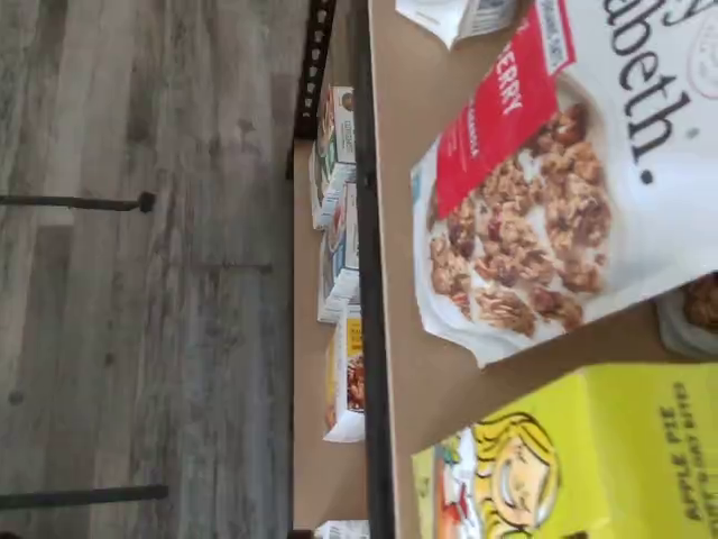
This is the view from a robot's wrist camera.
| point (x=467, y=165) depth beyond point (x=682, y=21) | 9cm |
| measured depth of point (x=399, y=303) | 34cm |
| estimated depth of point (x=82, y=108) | 119cm |
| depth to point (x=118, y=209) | 112cm |
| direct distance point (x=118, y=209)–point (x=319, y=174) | 36cm |
